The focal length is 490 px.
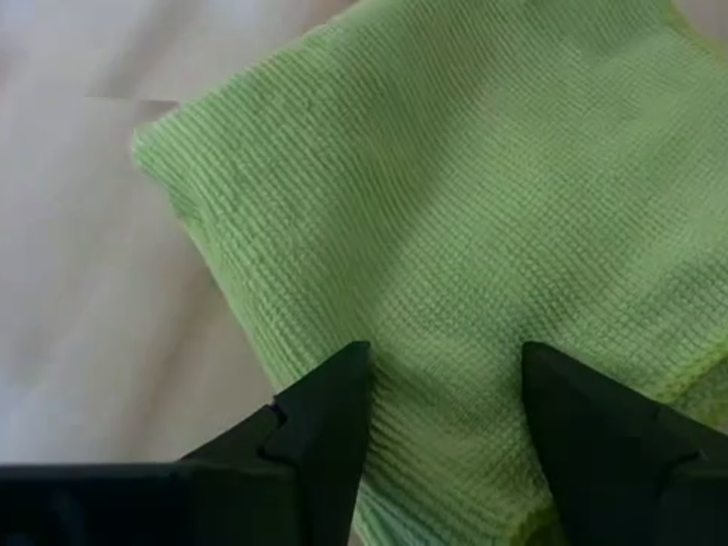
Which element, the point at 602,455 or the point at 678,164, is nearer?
the point at 602,455

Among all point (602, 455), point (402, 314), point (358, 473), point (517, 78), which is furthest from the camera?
point (517, 78)

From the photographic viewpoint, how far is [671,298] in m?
0.099

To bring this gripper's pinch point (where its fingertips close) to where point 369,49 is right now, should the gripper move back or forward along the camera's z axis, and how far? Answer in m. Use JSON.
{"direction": "forward", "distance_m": 0.025}

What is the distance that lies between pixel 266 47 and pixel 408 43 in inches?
2.36

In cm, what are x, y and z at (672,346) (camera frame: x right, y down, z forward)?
(6.3, 1.5, 9.4)

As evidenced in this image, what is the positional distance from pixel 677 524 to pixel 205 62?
7.17 inches

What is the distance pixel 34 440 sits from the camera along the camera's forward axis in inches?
4.63

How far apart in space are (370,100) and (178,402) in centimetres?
8.8

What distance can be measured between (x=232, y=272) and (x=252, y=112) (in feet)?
0.138

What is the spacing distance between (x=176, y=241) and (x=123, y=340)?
2.9 cm

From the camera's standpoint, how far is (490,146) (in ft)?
0.422

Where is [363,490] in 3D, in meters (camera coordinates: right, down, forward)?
(0.000, 0.042, 0.095)

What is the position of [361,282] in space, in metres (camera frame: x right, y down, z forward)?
(0.000, 0.002, 0.115)

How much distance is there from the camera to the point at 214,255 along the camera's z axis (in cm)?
12.0

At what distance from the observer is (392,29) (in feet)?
0.443

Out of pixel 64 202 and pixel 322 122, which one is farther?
pixel 64 202

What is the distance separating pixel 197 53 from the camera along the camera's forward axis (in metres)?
0.177

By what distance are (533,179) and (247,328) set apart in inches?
3.07

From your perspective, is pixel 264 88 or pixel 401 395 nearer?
pixel 401 395

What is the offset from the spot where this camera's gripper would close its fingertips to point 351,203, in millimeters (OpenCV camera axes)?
(-22, -37, 12)

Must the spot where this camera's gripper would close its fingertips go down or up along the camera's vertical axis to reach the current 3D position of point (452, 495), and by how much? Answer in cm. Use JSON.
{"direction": "down", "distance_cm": 2.1}

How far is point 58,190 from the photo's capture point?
0.157 meters

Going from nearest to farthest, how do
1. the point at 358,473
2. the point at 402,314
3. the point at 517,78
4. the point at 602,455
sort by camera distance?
1. the point at 602,455
2. the point at 358,473
3. the point at 402,314
4. the point at 517,78

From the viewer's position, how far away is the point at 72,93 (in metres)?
0.180

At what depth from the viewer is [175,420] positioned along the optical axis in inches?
4.44

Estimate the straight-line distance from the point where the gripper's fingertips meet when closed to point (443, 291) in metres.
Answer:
0.016
